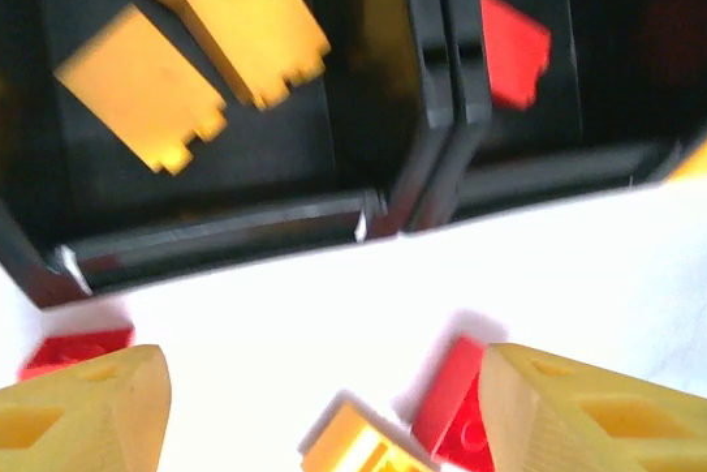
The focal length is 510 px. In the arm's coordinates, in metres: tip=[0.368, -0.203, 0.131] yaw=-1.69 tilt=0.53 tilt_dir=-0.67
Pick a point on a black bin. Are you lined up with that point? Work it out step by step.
Black bin: at (324, 168)
Where the gripper would land: (240, 272)
Error right in the image ≈ 0.033 m
Error up in the image ≈ 0.040 m
Image right, in the arm's axes = (cos(yaw), sin(yaw)) = (cos(-1.69), sin(-1.69)) = (-0.119, -0.993)
Image up, in the arm's axes = (-sin(yaw), cos(yaw)) = (0.993, -0.119)
Move = error right × image right + error up × image up = 0.033 × (-0.119, -0.993) + 0.040 × (0.993, -0.119) = (0.036, -0.038) m
New position = tip + move = (0.368, -0.203) + (0.036, -0.038) = (0.404, -0.241) m
Distance to move = √(0.036² + (-0.038)²) = 0.052 m
Lined up (within 0.02 m)? 0.052 ≥ 0.02, so no
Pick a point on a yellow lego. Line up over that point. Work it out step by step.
Yellow lego: at (246, 14)
Where the gripper would land: (240, 272)
Error right in the image ≈ -0.002 m
Error up in the image ≈ 0.088 m
Image right, in the arm's axes = (cos(yaw), sin(yaw)) = (cos(-1.69), sin(-1.69)) = (-0.119, -0.993)
Image up, in the arm's axes = (-sin(yaw), cos(yaw)) = (0.993, -0.119)
Move = error right × image right + error up × image up = -0.002 × (-0.119, -0.993) + 0.088 × (0.993, -0.119) = (0.088, -0.008) m
New position = tip + move = (0.368, -0.203) + (0.088, -0.008) = (0.456, -0.211) m
Distance to move = √(0.088² + (-0.008)²) = 0.088 m
Lined up already (within 0.02 m)? 0.088 ≥ 0.02, so no
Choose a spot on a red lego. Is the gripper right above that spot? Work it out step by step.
Red lego: at (59, 351)
Where the gripper would land: (240, 272)
Error right in the image ≈ -0.063 m
Error up in the image ≈ -0.021 m
Image right, in the arm's axes = (cos(yaw), sin(yaw)) = (cos(-1.69), sin(-1.69)) = (-0.119, -0.993)
Image up, in the arm's axes = (-sin(yaw), cos(yaw)) = (0.993, -0.119)
Move = error right × image right + error up × image up = -0.063 × (-0.119, -0.993) + (-0.021) × (0.993, -0.119) = (-0.013, 0.065) m
New position = tip + move = (0.368, -0.203) + (-0.013, 0.065) = (0.355, -0.138) m
Distance to move = √((-0.013)² + 0.065²) = 0.066 m
Lined up (within 0.02 m)? 0.066 ≥ 0.02, so no
